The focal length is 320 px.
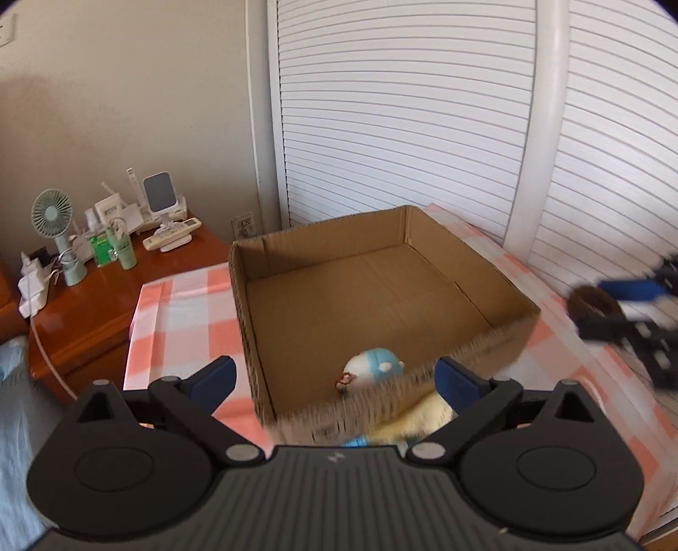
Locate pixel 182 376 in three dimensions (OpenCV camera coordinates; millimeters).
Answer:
(-161, 96, 292)

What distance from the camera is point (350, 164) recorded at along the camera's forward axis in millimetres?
739

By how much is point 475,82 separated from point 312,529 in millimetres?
589

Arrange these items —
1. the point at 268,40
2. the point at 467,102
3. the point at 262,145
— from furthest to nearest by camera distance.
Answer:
1. the point at 262,145
2. the point at 268,40
3. the point at 467,102

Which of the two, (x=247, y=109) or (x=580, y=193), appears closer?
(x=580, y=193)

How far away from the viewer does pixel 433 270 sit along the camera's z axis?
0.406 meters

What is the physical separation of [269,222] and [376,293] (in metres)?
0.796

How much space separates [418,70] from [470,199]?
270mm

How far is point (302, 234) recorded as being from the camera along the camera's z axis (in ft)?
1.296

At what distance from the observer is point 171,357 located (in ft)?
1.019

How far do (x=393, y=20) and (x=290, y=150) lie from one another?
0.515 meters

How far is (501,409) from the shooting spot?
0.073 metres

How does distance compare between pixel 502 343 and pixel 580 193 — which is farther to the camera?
pixel 580 193

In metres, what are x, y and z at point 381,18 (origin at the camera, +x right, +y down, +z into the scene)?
(0.090, -0.536, 0.466)

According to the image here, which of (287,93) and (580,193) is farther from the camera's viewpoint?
(287,93)

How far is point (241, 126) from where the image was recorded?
84.9cm

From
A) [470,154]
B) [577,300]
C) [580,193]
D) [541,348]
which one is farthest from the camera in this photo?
[470,154]

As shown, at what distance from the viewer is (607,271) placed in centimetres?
35.3

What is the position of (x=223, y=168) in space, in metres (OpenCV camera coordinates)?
(-0.346, -0.356, 0.881)

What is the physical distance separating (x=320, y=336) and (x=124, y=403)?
25.8 cm

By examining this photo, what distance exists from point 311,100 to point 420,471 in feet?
2.805

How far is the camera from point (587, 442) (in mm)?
50

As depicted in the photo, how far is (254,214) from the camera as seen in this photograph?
3.413 ft
